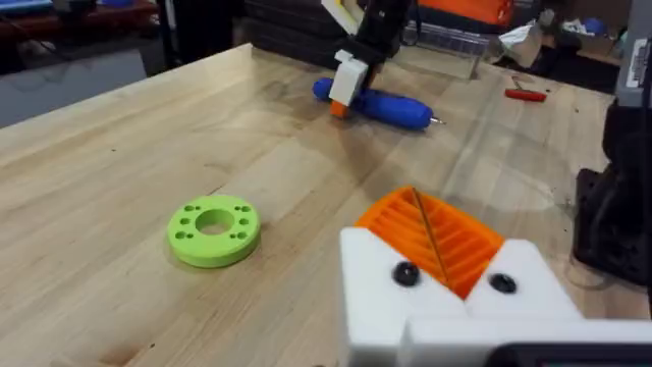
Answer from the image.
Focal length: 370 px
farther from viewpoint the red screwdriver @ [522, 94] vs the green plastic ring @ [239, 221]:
the red screwdriver
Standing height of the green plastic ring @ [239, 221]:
2.1 cm
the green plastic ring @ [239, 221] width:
8.7 cm
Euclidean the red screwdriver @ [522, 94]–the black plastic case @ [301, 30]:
46.1 cm
